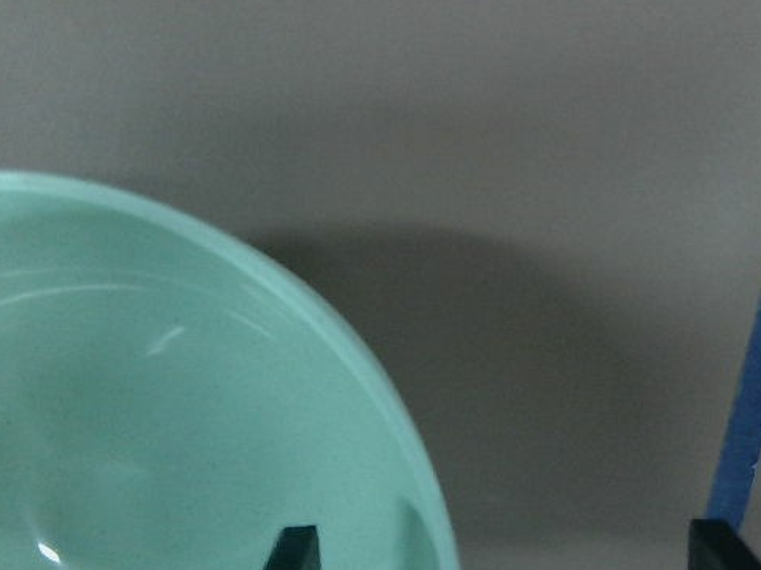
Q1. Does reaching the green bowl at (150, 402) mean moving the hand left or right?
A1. left

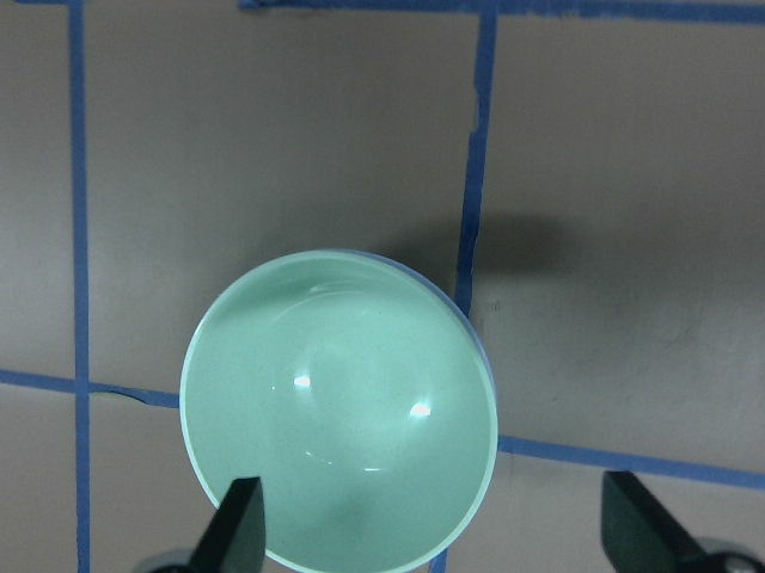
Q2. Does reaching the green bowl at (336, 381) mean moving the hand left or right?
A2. left

